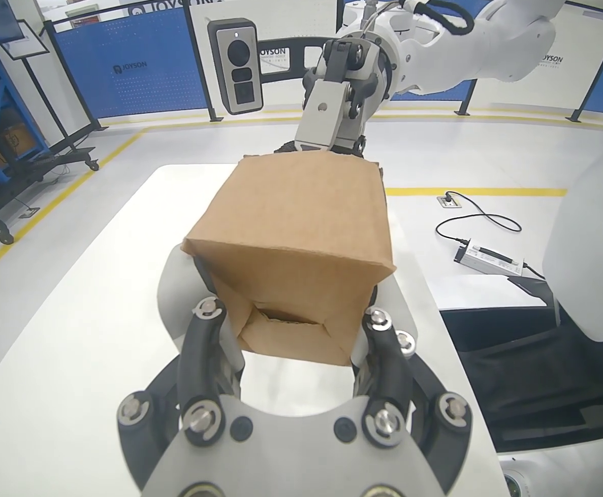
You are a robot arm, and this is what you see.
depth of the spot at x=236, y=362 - 3.5 in
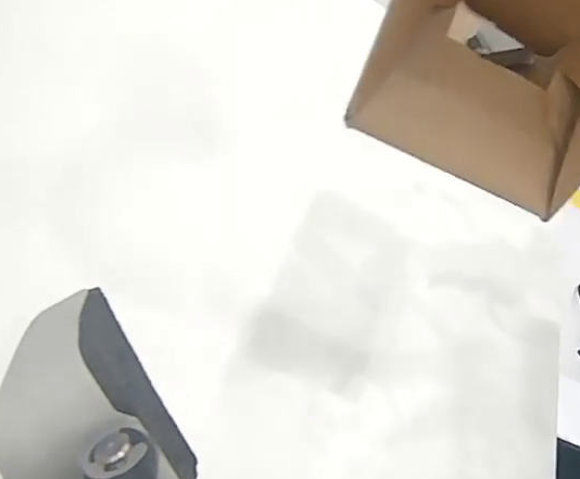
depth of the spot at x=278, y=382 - 13.9 in
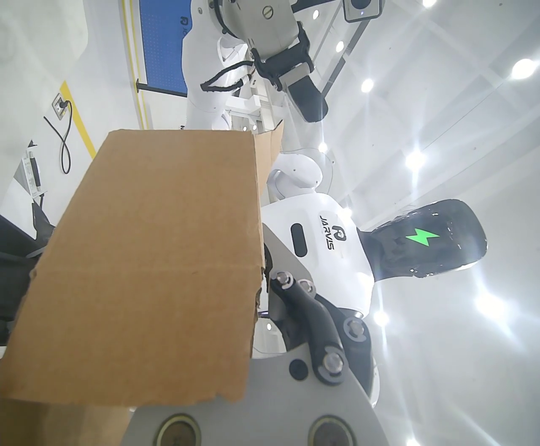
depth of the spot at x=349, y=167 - 181.9 in
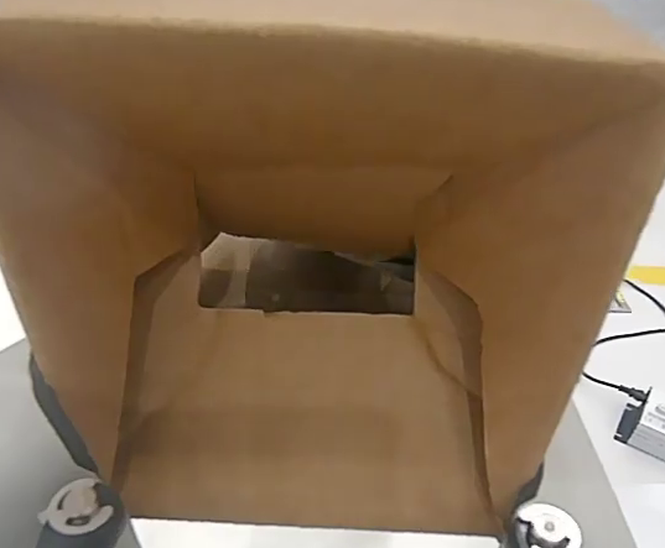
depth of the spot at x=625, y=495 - 27.4 in
